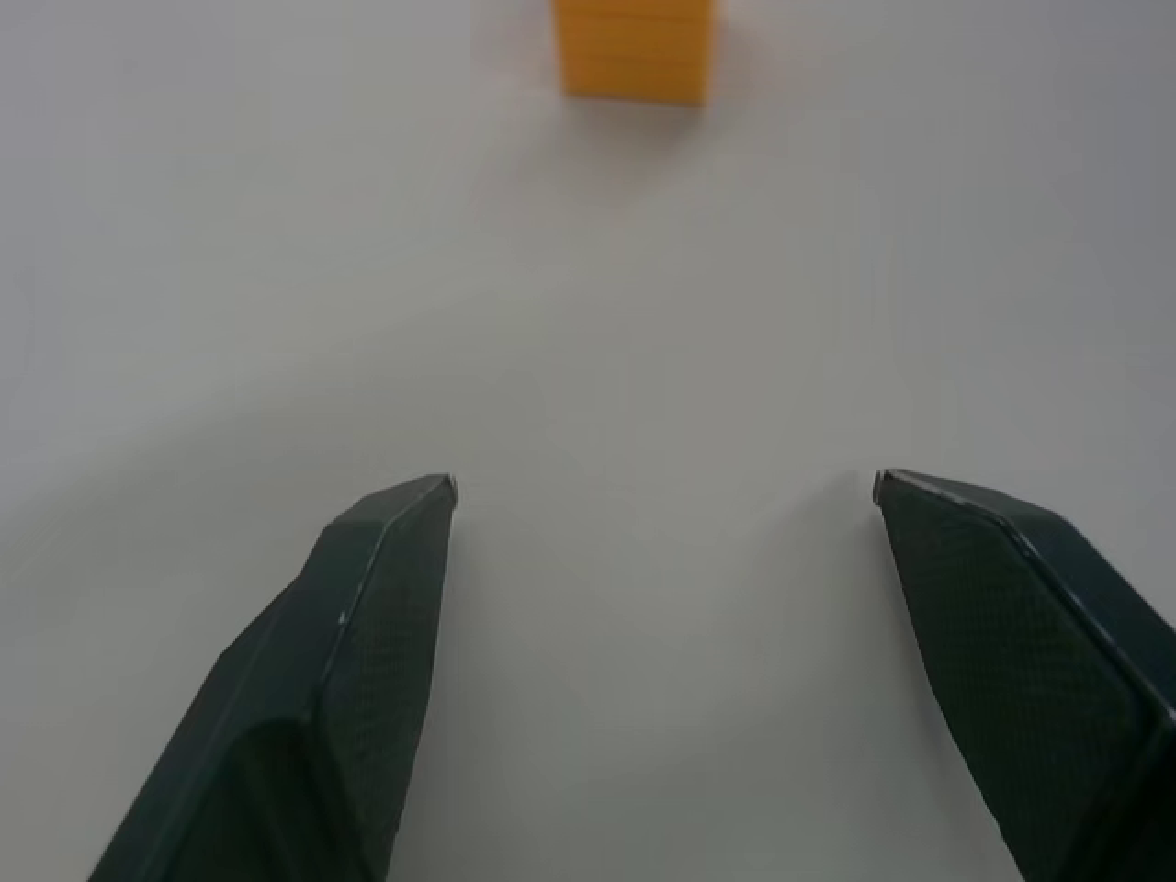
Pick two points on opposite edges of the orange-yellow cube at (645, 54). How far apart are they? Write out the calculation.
Real span: about 3.1 cm
Opposite edges: (557, 54), (712, 54)
Span in the image = 712 - 557 = 155 px
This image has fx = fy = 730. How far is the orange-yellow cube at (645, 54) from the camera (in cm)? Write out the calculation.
Depth = focal length * real span / span in the image = 730 * 3.1 / 155 = 14.6 cm
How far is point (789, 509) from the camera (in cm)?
10.6
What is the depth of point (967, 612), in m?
0.08
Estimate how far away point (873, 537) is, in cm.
10.4
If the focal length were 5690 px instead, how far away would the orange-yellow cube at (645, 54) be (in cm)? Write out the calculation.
Depth = focal length * real span / span in the image = 5690 * 3.1 / 155 = 113.8 cm
